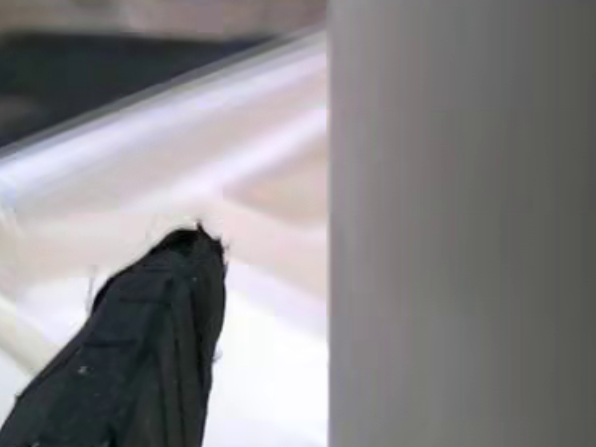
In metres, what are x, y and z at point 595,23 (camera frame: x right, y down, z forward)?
(0.028, -0.019, 0.058)

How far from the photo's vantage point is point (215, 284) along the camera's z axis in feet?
0.313

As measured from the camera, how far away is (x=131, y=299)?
3.16 inches

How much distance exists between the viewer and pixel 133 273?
0.088m

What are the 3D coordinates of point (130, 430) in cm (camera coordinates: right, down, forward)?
(-1.6, 2.0, 6.5)

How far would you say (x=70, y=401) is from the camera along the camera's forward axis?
6.6 cm

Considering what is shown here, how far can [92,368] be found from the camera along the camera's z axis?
0.069 meters

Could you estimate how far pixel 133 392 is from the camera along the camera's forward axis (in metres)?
0.067

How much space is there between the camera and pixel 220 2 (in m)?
0.886

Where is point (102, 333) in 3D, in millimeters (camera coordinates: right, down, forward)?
(-22, 12, 74)

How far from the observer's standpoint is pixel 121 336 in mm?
73

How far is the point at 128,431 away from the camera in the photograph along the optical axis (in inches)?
2.54
